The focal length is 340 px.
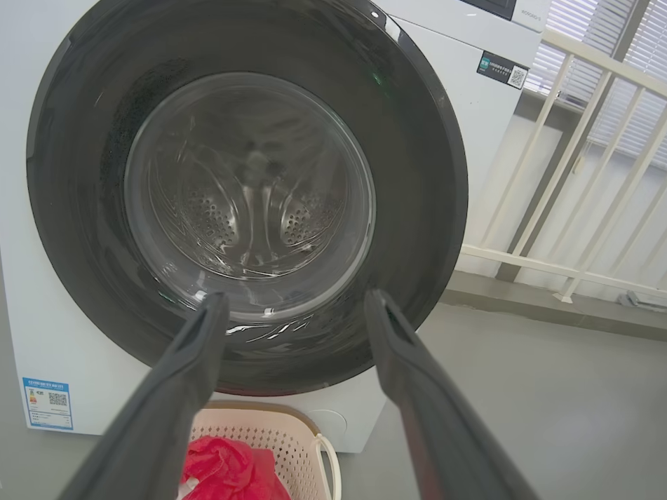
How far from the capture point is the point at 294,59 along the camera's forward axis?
0.371 metres

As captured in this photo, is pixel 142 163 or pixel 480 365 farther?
pixel 480 365

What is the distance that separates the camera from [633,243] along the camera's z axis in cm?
161.8

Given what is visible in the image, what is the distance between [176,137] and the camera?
1.363 feet

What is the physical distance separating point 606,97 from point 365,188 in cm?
150.7

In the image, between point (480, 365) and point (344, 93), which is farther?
point (480, 365)

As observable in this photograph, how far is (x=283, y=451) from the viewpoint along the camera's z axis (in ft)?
1.855

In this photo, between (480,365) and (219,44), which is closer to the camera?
(219,44)

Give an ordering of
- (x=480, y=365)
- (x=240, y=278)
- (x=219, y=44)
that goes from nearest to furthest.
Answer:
(x=219, y=44) < (x=240, y=278) < (x=480, y=365)

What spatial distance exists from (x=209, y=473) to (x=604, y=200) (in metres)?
1.861

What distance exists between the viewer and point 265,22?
0.341 metres

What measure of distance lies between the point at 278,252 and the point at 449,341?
36.31 inches

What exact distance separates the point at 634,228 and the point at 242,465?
196.5 cm

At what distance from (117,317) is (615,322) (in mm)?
2055

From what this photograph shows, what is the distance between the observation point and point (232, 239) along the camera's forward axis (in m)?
0.487

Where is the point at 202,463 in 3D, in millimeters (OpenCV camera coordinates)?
(-178, 291, 434)

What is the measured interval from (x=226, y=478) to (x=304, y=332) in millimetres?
220

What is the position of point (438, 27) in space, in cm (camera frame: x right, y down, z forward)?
(11.9, -25.5, 40.2)

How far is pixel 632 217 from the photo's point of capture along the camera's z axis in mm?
1606

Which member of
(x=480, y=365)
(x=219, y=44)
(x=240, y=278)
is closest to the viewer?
(x=219, y=44)

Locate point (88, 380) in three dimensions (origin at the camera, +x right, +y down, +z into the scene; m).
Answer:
(-0.380, 0.203, 0.486)

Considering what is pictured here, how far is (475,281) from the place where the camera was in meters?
1.575

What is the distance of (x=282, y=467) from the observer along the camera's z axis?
565 mm
